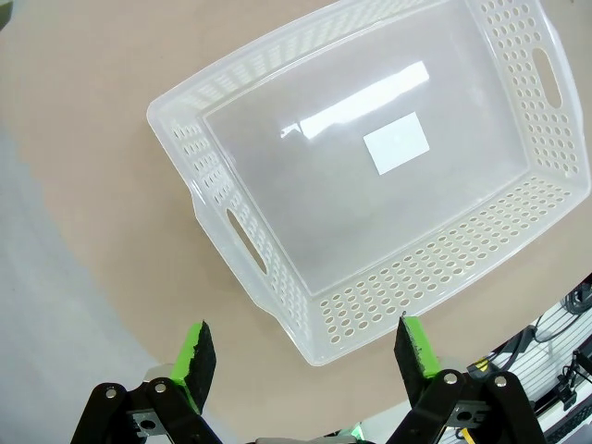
Input: what is distance of point (x=116, y=314) to the camera
Output: 29.8cm
Input: Given point (x=462, y=318) and point (x=512, y=129), return the one closer to the camera.
Output: point (x=512, y=129)
Input: Work out whether point (x=286, y=368) or point (x=399, y=104) is the more distant one.
Output: point (x=286, y=368)
Input: So how far is point (x=399, y=104) from point (x=94, y=92)?
Output: 25.2cm
Input: In this image, is point (x=514, y=108) over 15cm away from the camera?
Output: yes
